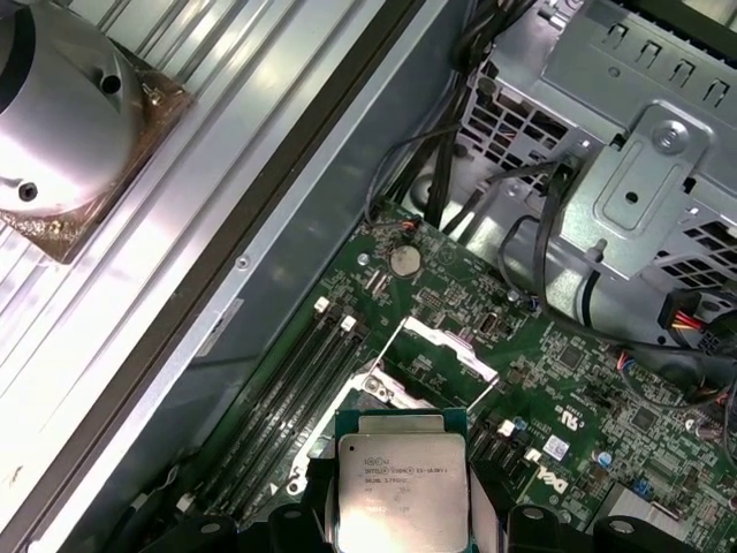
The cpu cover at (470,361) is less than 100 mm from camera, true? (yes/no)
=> no
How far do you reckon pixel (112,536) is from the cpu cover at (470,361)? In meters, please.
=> around 0.213 m
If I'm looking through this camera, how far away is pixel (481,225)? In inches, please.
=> around 12.5 in
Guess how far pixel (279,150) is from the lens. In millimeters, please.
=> around 158 mm
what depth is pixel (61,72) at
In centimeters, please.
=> around 27.0 cm
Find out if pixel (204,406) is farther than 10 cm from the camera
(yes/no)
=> yes
